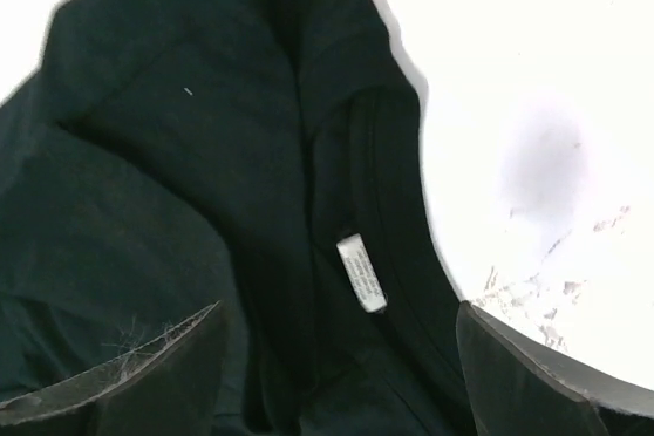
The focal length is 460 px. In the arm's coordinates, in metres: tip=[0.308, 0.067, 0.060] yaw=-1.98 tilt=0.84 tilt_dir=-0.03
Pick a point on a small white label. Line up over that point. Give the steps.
Small white label: at (353, 252)
Where the gripper would land: (385, 292)
Gap right in the picture ≈ -0.013 m
Gap up in the picture ≈ 0.016 m
Picture right, in the arm's axes = (cos(yaw), sin(yaw)) = (cos(-1.98), sin(-1.98)) = (-0.398, -0.917)
Picture up, in the arm's axes = (-sin(yaw), cos(yaw)) = (0.917, -0.398)
Move = gap right × picture right + gap up × picture up = -0.013 × (-0.398, -0.917) + 0.016 × (0.917, -0.398) = (0.020, 0.006) m
New position = tip + move = (0.308, 0.067) + (0.020, 0.006) = (0.328, 0.073) m
Length of the move = √(0.020² + 0.006²) = 0.021 m
Already lined up (within 0.02 m)? 0.021 ≥ 0.02, so no
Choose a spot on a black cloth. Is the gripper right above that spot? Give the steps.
Black cloth: at (212, 123)
Where the gripper would land: (385, 292)
Gap right in the picture ≈ -0.082 m
Gap up in the picture ≈ 0.074 m
Picture right, in the arm's axes = (cos(yaw), sin(yaw)) = (cos(-1.98), sin(-1.98)) = (-0.398, -0.917)
Picture up, in the arm's axes = (-sin(yaw), cos(yaw)) = (0.917, -0.398)
Move = gap right × picture right + gap up × picture up = -0.082 × (-0.398, -0.917) + 0.074 × (0.917, -0.398) = (0.100, 0.046) m
New position = tip + move = (0.308, 0.067) + (0.100, 0.046) = (0.408, 0.113) m
Length of the move = √(0.100² + 0.046²) = 0.110 m
Lined up (within 0.02 m)? 0.110 ≥ 0.02, so no
